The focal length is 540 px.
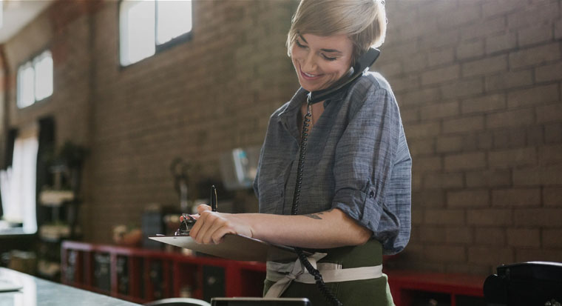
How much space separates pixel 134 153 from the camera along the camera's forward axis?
6.47 meters

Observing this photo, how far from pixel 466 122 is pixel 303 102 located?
214cm

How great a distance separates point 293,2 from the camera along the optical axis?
4352 mm

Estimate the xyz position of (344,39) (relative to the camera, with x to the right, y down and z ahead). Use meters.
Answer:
(0.13, -0.23, 1.08)

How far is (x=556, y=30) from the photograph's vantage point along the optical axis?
274cm

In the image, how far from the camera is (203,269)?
4172 millimetres

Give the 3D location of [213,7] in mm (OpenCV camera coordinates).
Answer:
(-667, -1437, 5293)

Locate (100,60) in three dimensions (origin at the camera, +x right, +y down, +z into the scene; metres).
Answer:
(-2.52, -1.29, 7.46)

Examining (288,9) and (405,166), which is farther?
(288,9)

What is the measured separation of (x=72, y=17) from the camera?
8.12m

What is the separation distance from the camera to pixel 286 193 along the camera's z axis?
3.71ft

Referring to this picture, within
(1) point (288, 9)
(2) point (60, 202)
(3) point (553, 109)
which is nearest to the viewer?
(3) point (553, 109)

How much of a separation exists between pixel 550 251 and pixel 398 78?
140 cm

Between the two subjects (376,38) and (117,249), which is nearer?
(376,38)

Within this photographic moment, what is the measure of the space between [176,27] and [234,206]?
2.54 metres

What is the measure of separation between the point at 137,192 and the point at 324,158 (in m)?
5.61

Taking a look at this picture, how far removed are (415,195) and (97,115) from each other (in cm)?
539

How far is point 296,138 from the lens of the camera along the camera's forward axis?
3.85 ft

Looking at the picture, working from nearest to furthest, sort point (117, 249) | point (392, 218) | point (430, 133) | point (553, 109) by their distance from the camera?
1. point (392, 218)
2. point (553, 109)
3. point (430, 133)
4. point (117, 249)

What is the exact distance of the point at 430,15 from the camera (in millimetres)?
3336

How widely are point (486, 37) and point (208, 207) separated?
2491mm

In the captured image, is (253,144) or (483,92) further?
(253,144)

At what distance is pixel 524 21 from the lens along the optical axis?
2.87m
